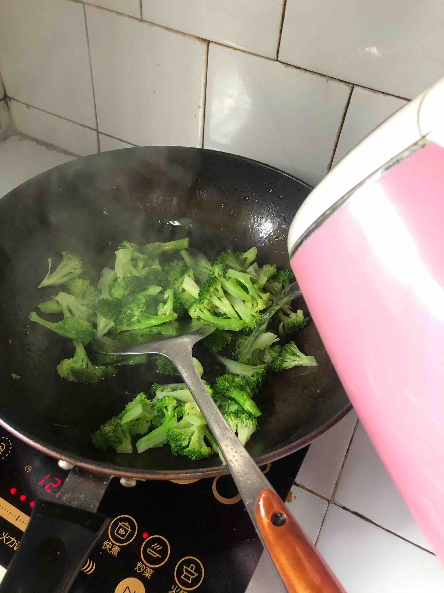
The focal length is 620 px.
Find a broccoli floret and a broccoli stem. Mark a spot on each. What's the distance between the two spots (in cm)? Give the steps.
Broccoli floret: at (68, 328), depth ≈ 55.2 cm
Broccoli stem: at (155, 436), depth ≈ 50.0 cm
Difference across the image ≈ 11.9 cm
Depth difference = 55.2 - 50.0 = 5.2 cm
Straight-line distance = sqrt(difference across the image^2 + depth difference^2) = sqrt(11.9^2 + 5.2^2) = 13.0 cm
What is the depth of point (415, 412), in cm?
31.3
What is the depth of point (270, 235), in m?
0.627
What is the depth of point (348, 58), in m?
0.512
